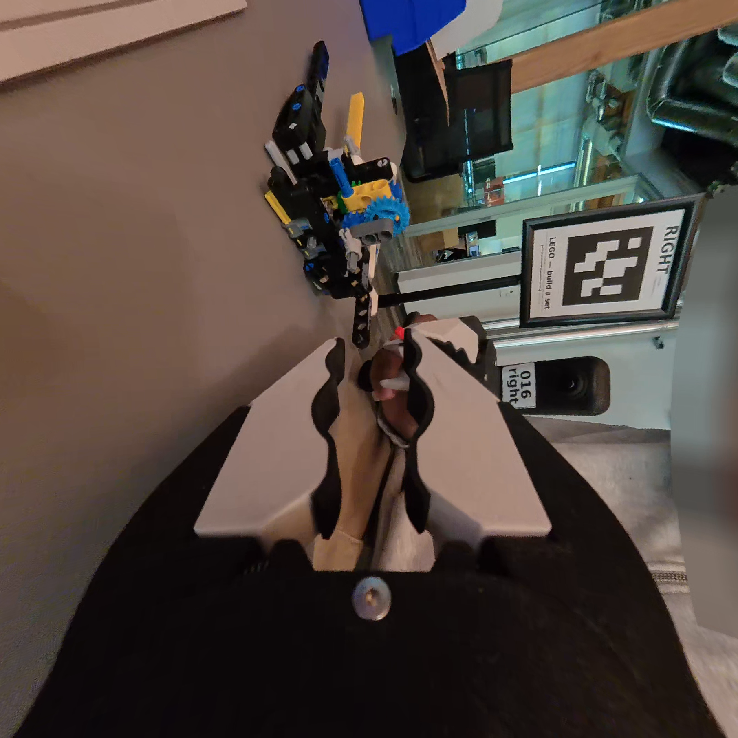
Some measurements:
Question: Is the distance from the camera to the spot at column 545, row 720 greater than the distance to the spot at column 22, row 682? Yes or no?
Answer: no

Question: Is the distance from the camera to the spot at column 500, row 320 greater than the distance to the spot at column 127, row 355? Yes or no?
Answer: yes

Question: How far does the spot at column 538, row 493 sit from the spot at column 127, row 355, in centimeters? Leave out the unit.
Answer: 10.8

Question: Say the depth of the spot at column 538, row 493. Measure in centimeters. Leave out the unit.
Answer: 6.9

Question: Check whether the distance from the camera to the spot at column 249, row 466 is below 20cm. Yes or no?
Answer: yes

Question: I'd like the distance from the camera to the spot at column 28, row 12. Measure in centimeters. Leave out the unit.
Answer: 7.4

